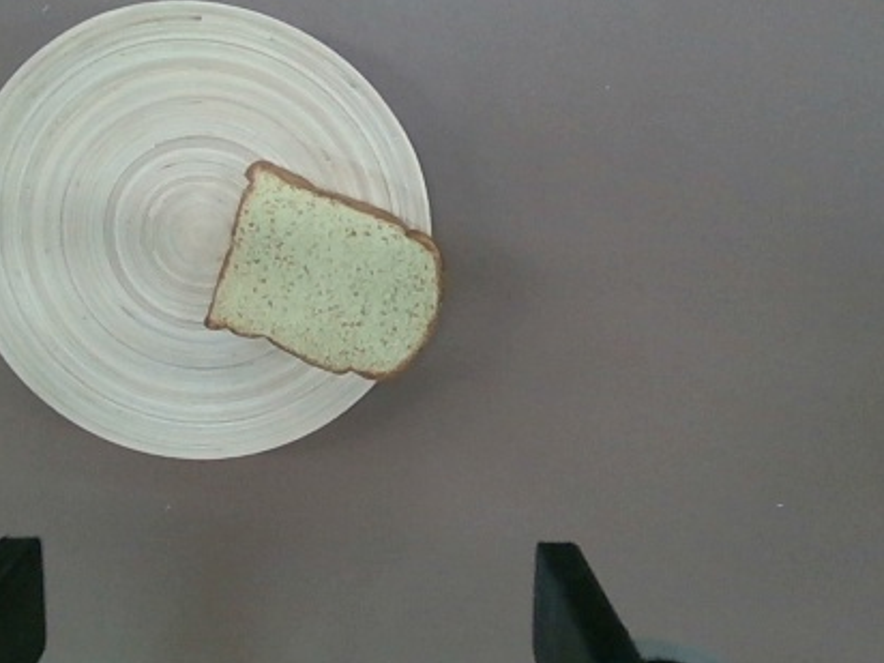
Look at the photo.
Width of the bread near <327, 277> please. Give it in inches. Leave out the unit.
5.4
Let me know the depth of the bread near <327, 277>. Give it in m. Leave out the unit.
0.530
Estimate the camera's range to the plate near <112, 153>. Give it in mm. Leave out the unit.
538
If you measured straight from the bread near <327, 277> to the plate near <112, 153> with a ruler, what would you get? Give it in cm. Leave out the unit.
16.1
